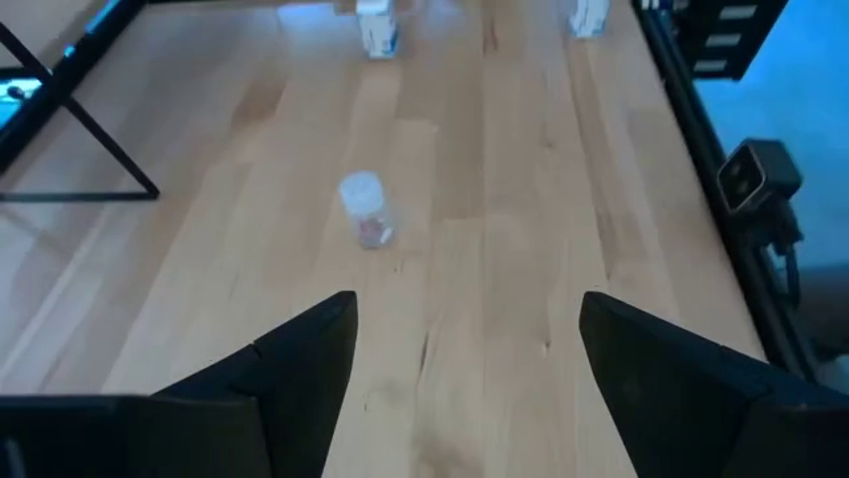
<question>L/R offset to the bottle located at [361, 187] from the tips?
[1] left: 62 millimetres
[2] right: 62 millimetres</question>
<answer>1</answer>
<question>How far should I advance the hand so its fingertips are level with the bottle located at [361, 187]?
[1] 224 millimetres
[2] 117 millimetres
[3] 429 millimetres
[4] 821 millimetres</question>
<answer>1</answer>
